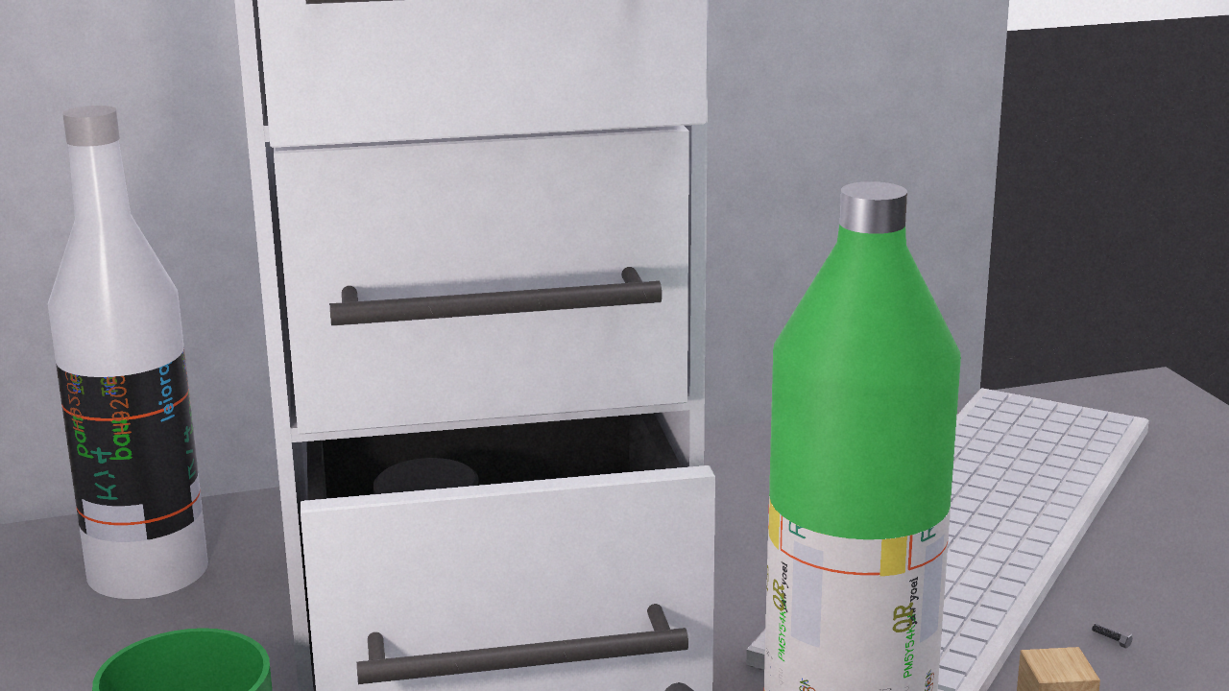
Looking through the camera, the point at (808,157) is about 157 cm away.
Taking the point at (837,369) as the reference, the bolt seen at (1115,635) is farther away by 23 cm.
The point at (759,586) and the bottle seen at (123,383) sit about 41 cm from each other.
